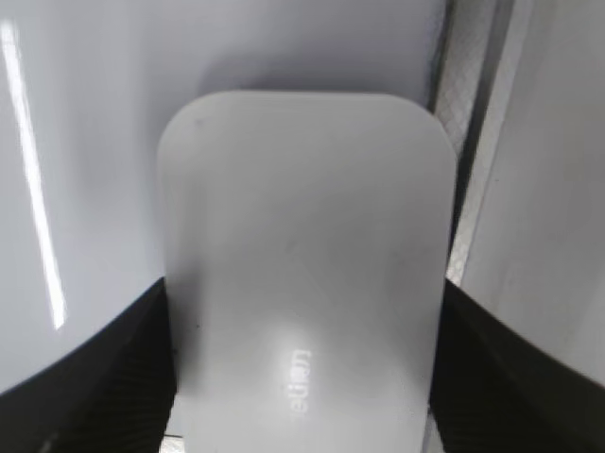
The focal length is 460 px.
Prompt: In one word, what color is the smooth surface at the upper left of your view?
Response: Gray

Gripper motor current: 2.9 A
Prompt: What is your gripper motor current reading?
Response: My gripper motor current reads 2.9 A.

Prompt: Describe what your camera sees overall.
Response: A large, pale gray object with rounded corners fills the middle of the view, with some faint white lettering on its lower part. Dark shapes sit on either side of it near the bottom. Behind it are smooth gray surfaces, with a bright streak on the left and a textured strip running down the right.

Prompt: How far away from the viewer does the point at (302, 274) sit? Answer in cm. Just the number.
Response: 9.7

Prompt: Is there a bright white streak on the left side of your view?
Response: Yes, a thin bright white streak runs down the left side.

